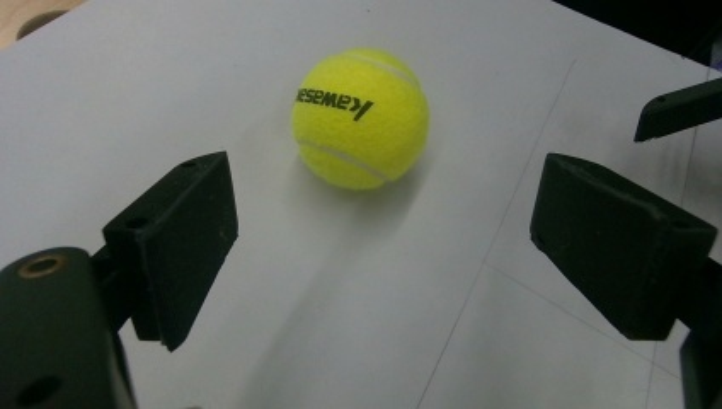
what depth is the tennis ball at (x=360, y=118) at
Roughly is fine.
approximately 0.15 m
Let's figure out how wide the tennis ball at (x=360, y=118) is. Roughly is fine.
approximately 0.06 m
